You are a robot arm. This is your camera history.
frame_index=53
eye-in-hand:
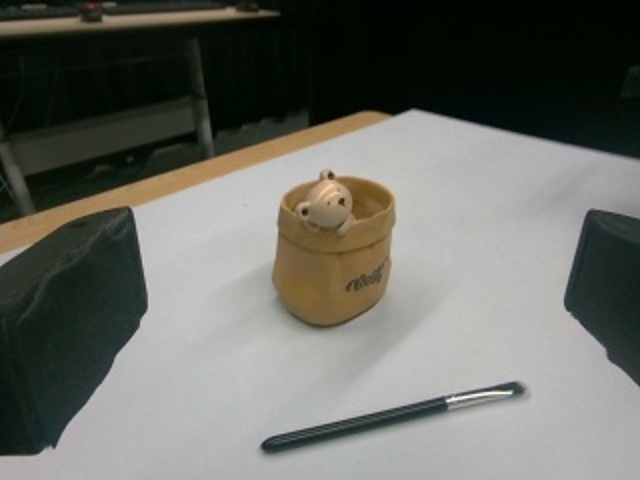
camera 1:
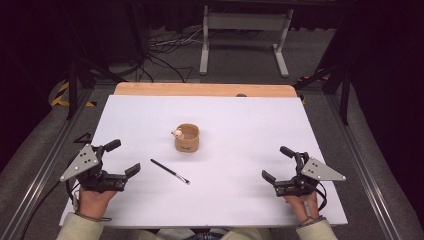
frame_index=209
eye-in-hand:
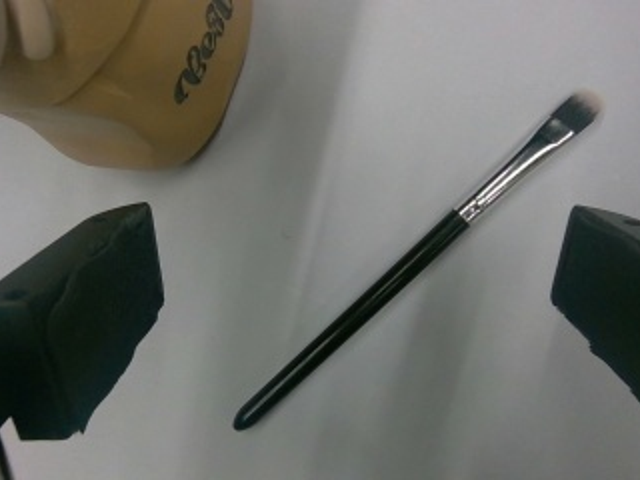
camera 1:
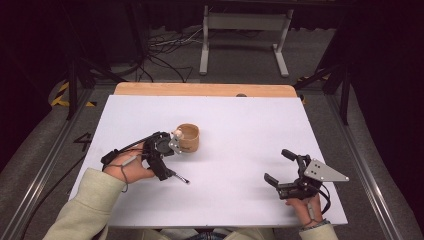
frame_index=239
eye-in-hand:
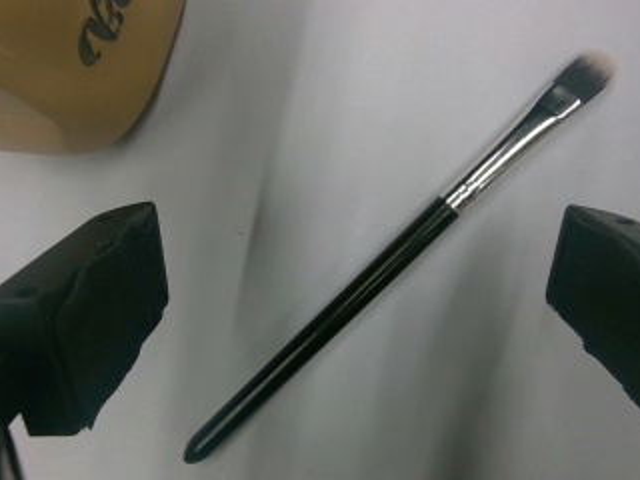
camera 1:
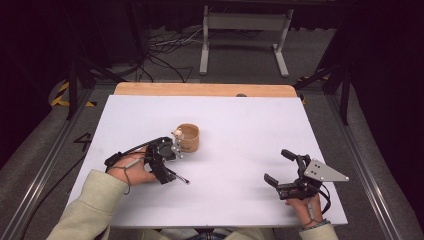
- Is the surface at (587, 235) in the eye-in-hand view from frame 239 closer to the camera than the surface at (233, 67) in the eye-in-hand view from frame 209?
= Yes
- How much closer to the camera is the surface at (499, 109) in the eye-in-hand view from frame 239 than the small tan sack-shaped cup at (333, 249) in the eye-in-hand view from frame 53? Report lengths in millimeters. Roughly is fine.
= 151
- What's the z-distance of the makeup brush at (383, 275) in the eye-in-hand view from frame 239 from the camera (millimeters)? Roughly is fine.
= 117
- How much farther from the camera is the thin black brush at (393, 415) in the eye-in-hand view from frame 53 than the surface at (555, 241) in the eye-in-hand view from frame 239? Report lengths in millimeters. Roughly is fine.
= 118
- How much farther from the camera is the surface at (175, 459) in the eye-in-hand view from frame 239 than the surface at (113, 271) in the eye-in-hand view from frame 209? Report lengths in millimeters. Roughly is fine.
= 55
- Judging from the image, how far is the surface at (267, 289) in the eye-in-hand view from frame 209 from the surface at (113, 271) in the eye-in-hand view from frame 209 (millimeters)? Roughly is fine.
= 77
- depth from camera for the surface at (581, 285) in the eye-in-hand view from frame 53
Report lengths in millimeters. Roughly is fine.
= 73
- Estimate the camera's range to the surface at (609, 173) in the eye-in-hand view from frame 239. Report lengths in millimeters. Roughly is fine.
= 111
